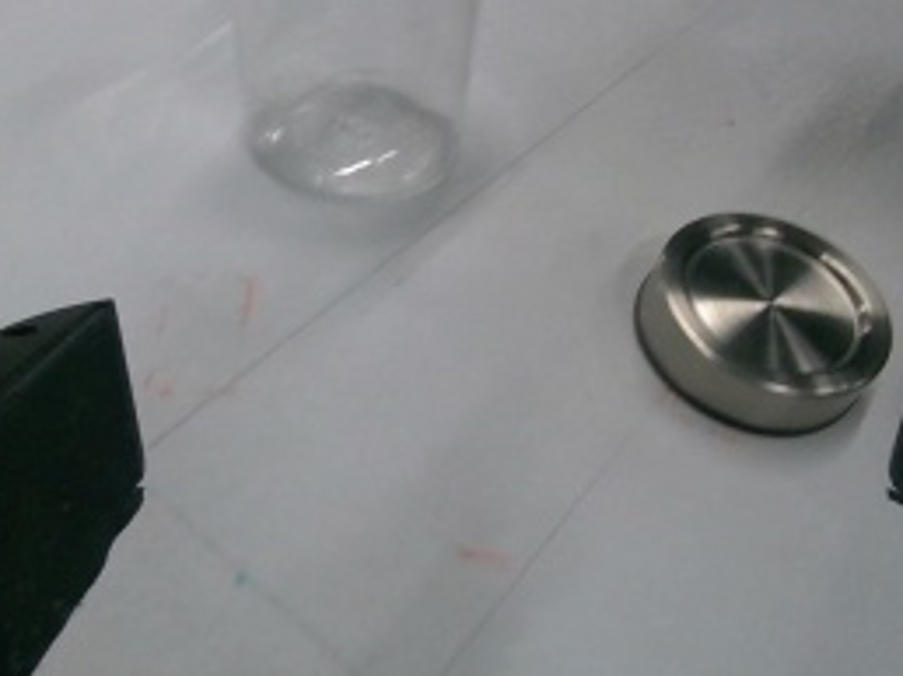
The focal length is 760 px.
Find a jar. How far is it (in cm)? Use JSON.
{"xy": [351, 85], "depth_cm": 25.3}
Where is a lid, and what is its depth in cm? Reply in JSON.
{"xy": [768, 320], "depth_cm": 21.9}
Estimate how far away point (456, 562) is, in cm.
18.3
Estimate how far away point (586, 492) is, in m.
0.199
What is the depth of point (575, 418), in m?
0.213
